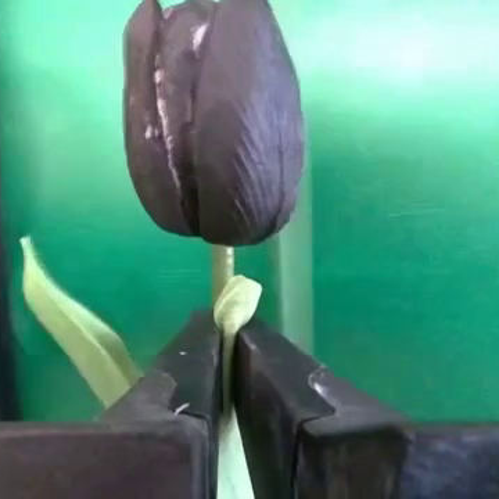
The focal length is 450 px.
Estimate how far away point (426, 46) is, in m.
0.11
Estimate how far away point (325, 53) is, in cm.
11.8
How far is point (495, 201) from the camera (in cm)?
11.2
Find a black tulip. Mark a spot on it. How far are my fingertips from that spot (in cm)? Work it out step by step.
Where the fingertips would meet: pixel (225, 332), depth: about 11.0 cm
Black tulip: pixel (214, 117), depth: about 8.0 cm
Forward = object depth - fingertip depth = 8.0 - 11.0 = -3.0 cm
Right of the fingertips: about -0.5 cm
Down from the fingertips: about -4.3 cm
Distance = sqrt(forward^2 + right^2 + down^2) = sqrt((-3.0)^2 + (-0.5)^2 + (-4.3)^2) = 5.3 cm
